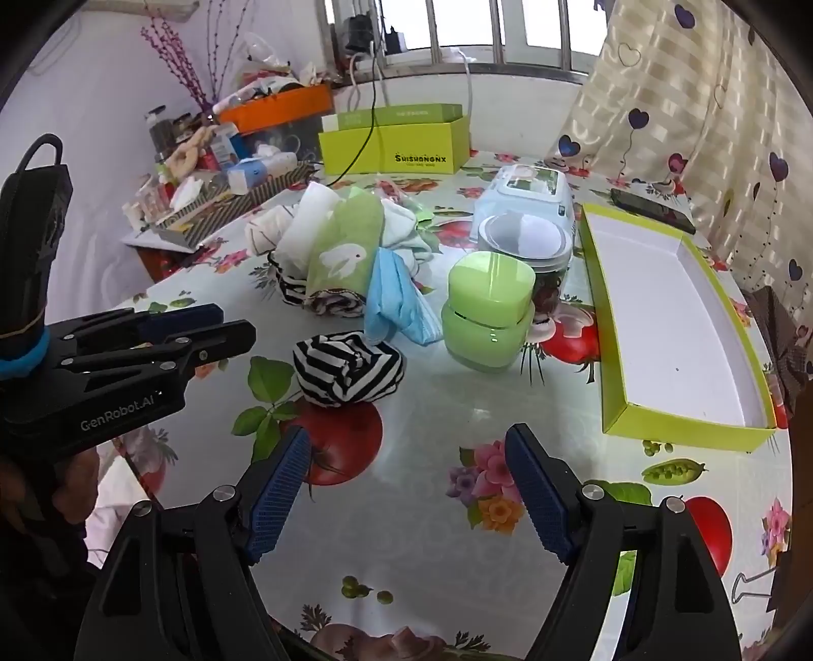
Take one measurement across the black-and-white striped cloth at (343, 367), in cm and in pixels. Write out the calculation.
Real size: about 6.8 cm
Edge pixels: (296, 375), (403, 359)
Apparent size = sqrt((403 - 296)^2 + (375 - 359)^2) = 108 px
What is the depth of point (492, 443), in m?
0.166
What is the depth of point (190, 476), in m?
0.162
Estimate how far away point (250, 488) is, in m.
0.074
